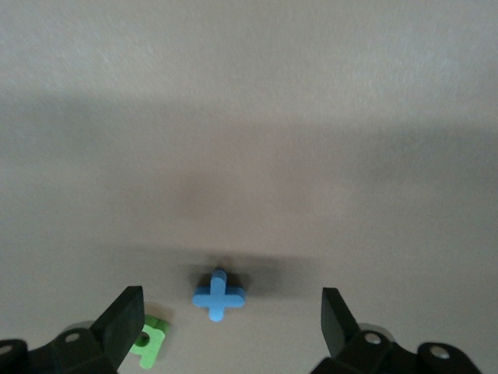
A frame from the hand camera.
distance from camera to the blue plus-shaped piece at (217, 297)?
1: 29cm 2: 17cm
2: 17cm
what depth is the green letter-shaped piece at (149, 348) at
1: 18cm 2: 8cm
1: 18cm
